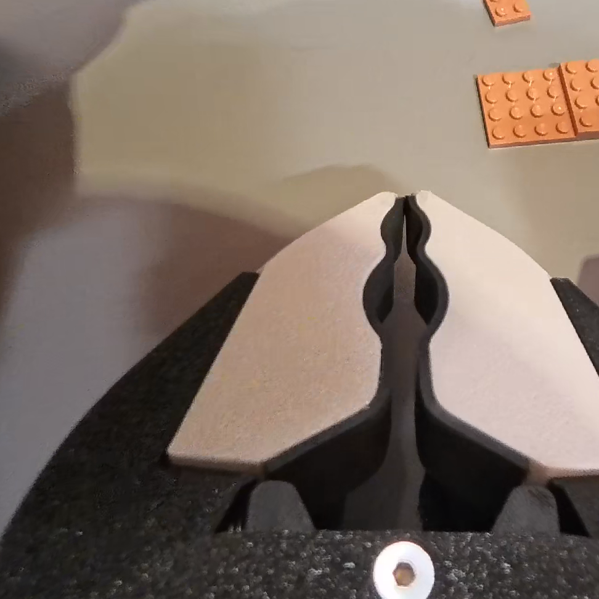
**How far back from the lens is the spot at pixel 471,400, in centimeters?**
approx. 7.1 centimeters

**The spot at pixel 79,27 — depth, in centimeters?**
approx. 22.1 centimeters

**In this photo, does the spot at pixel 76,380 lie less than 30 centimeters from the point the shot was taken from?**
yes

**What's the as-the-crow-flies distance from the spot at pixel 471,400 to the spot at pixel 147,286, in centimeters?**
approx. 13.7 centimeters

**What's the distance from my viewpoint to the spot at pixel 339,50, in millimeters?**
approx. 193 millimeters

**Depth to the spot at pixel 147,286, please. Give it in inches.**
approx. 7.3 inches

